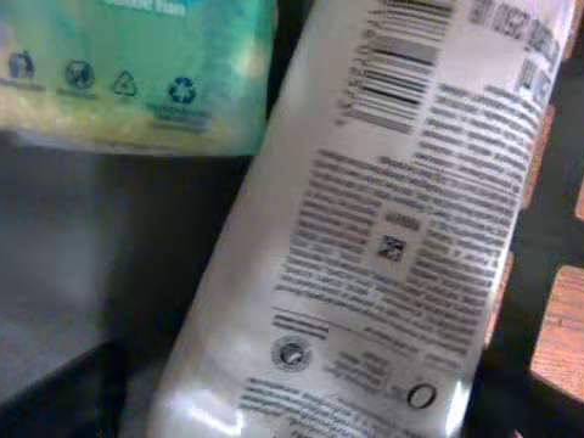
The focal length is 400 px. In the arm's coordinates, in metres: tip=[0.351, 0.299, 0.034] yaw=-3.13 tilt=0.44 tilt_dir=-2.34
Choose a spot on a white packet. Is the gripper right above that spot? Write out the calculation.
White packet: at (329, 344)
Where the gripper would land: (286, 359)
Offset right in the image ≈ 0.000 m
Offset up in the image ≈ 0.014 m
Image right, in the arm's axes = (cos(yaw), sin(yaw)) = (cos(-3.13), sin(-3.13)) = (-1.000, -0.012)
Image up, in the arm's axes = (-sin(yaw), cos(yaw)) = (0.012, -1.000)
Move = offset right × image right + offset up × image up = 0.000 × (-1.000, -0.012) + 0.014 × (0.012, -1.000) = (0.000, -0.014) m
Target = tip + move = (0.351, 0.299) + (0.000, -0.014) = (0.351, 0.285) m
Length of the move = √(0.000² + (-0.014)²) = 0.014 m
Lined up (within 0.02 m)? 0.014 < 0.02, so yes
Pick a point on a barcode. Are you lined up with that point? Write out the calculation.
Barcode: at (409, 23)
Where the gripper would land: (286, 359)
Offset right in the image ≈ 0.014 m
Offset up in the image ≈ 0.071 m
Image right, in the arm's axes = (cos(yaw), sin(yaw)) = (cos(-3.13), sin(-3.13)) = (-1.000, -0.012)
Image up, in the arm's axes = (-sin(yaw), cos(yaw)) = (0.012, -1.000)
Move = offset right × image right + offset up × image up = 0.014 × (-1.000, -0.012) + 0.071 × (0.012, -1.000) = (-0.013, -0.071) m
Target = tip + move = (0.351, 0.299) + (-0.013, -0.071) = (0.338, 0.228) m
Length of the move = √((-0.013)² + (-0.071)²) = 0.072 m
Lined up (within 0.02 m)? 0.072 ≥ 0.02, so no
